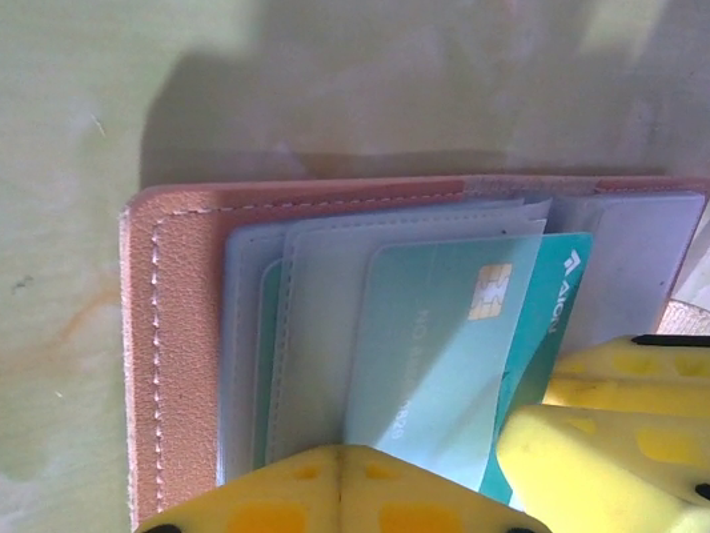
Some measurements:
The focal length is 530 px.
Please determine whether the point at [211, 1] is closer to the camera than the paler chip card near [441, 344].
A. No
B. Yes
B
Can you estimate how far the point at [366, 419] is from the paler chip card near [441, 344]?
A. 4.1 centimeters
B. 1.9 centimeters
B
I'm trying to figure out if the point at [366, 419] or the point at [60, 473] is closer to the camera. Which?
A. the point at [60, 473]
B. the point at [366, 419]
A
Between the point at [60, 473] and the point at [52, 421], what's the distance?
0.9 centimeters.
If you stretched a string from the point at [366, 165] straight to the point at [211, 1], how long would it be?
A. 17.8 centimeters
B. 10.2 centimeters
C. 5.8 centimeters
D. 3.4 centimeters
D
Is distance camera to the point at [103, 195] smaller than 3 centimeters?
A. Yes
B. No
B
